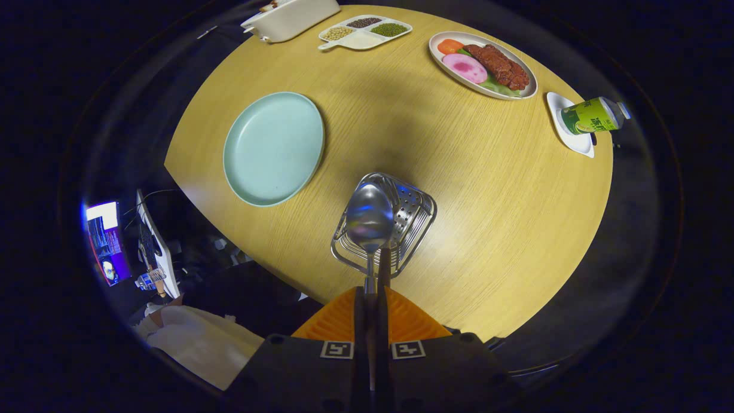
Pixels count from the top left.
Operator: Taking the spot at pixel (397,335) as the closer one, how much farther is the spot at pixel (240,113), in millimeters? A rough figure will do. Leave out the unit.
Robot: 211
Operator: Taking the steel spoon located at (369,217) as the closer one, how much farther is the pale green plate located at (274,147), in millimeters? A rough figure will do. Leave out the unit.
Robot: 135
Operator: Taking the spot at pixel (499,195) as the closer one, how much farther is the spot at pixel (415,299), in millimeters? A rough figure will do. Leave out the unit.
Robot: 42
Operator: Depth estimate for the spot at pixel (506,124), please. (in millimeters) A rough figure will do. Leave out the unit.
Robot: 213
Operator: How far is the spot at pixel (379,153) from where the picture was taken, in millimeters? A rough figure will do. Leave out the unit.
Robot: 256
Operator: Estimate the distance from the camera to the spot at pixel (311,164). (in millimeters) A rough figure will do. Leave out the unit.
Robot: 267
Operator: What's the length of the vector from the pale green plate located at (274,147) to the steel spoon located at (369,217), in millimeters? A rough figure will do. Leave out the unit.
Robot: 234
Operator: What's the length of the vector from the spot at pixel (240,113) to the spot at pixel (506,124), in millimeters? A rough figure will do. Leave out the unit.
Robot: 469
